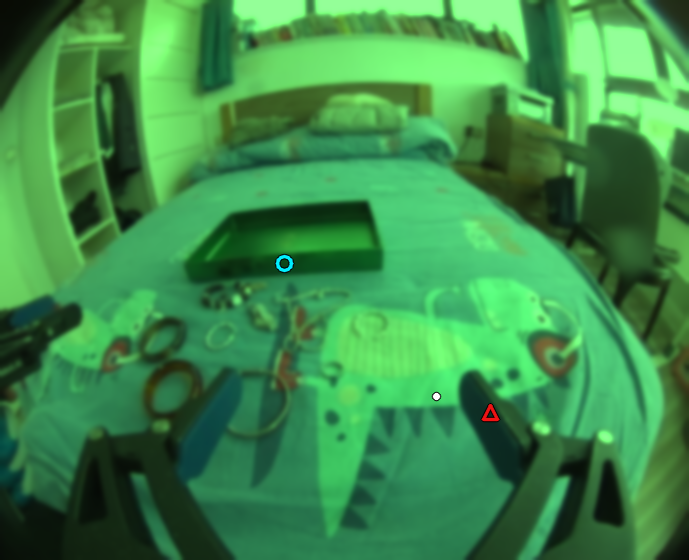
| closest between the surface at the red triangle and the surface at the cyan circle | the surface at the red triangle |
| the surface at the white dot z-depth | 212 mm |
